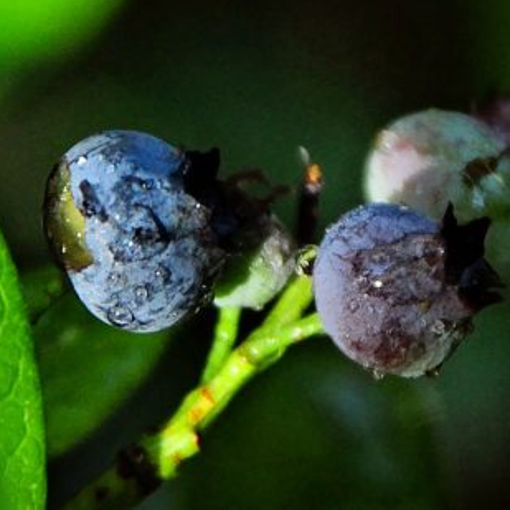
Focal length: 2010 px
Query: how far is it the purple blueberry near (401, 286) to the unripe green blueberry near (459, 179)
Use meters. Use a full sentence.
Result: The unripe green blueberry near (459, 179) lies at a distance from the purple blueberry near (401, 286) of about 0.014 meters.
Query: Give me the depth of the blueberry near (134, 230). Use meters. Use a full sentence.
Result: The z-distance from the camera to the blueberry near (134, 230) is 0.106 meters.
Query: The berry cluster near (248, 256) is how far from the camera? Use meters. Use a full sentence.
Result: Measured from the camera, the berry cluster near (248, 256) is 0.111 meters away.
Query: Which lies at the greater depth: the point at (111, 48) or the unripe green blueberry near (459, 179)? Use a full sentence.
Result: In this photo, of the point at (111, 48) and the unripe green blueberry near (459, 179), the more distant one is the point at (111, 48).
